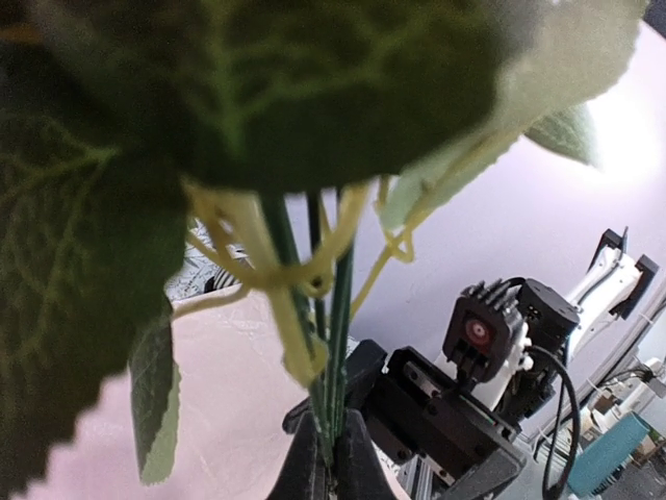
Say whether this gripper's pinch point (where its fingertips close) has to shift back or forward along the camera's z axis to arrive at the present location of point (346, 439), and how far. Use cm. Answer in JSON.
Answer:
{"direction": "back", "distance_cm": 1.8}

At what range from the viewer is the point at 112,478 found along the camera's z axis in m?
0.216

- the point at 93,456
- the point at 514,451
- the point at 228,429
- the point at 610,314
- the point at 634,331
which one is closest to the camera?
the point at 514,451

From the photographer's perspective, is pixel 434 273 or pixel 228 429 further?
pixel 434 273

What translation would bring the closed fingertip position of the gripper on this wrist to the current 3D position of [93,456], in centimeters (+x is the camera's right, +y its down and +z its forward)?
(-20.4, 13.0, 12.8)

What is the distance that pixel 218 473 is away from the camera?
0.284m

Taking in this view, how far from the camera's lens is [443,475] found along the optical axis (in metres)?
0.190

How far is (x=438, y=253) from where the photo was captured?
66.2cm

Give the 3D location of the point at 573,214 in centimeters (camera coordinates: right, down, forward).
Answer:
(47.4, -6.1, 57.7)

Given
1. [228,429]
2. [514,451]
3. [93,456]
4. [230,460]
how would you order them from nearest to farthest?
[514,451], [93,456], [230,460], [228,429]

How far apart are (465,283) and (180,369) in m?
0.529

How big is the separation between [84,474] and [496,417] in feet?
1.042

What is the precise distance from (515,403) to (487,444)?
11.5 cm

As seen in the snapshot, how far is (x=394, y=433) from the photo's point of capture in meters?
0.211

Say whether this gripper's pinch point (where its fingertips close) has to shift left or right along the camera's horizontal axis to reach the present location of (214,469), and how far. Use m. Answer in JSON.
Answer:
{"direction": "left", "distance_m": 0.112}

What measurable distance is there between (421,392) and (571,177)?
58.3 cm

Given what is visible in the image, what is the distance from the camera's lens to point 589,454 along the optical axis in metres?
0.538

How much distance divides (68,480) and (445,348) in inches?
12.06

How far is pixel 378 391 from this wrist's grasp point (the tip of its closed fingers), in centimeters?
15.0

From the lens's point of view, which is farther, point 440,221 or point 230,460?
point 440,221

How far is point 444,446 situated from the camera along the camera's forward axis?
0.626 ft

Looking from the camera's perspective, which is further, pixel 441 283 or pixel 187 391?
pixel 441 283

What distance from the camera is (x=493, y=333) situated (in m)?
0.159

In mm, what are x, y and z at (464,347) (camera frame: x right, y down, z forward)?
(73, 55, 177)

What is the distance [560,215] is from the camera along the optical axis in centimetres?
58.6

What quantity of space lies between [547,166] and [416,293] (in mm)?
362

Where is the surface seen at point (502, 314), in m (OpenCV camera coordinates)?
(0.081, 0.032, 0.152)
